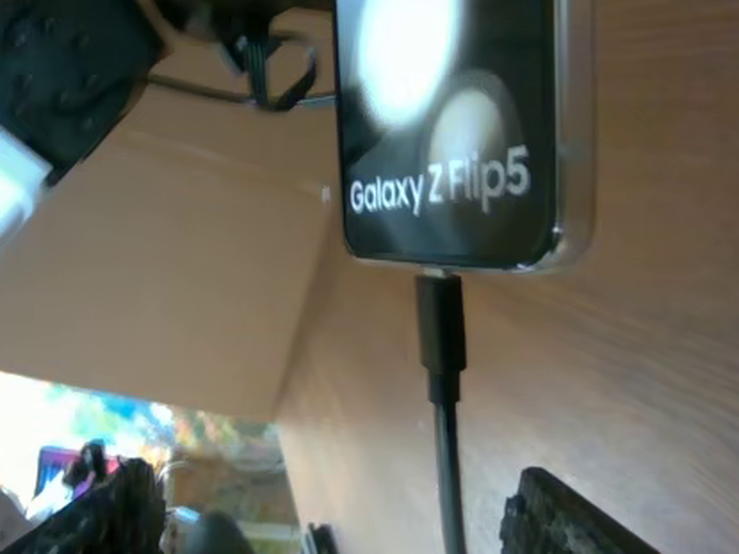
(1) How far from the camera would you say the spot at pixel (672, 171) is?
Solution: 29.8 centimeters
(2) Depth estimate for the spot at pixel (467, 483), please.
Solution: 39.9 centimeters
(3) The spot at pixel (654, 268) — depth?
Solution: 29.5 centimeters
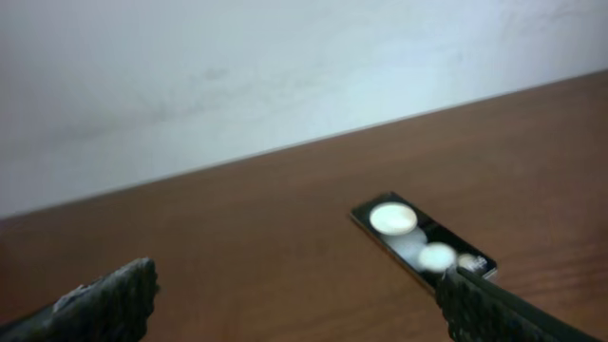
(4) How far from the camera would you say the spot at pixel (439, 82) is?
Solution: 60.7 centimeters
(5) Depth estimate for the spot at pixel (100, 254), please.
Solution: 45.6 centimeters
(6) The spot at pixel (275, 91) — depth?
Solution: 56.9 centimeters
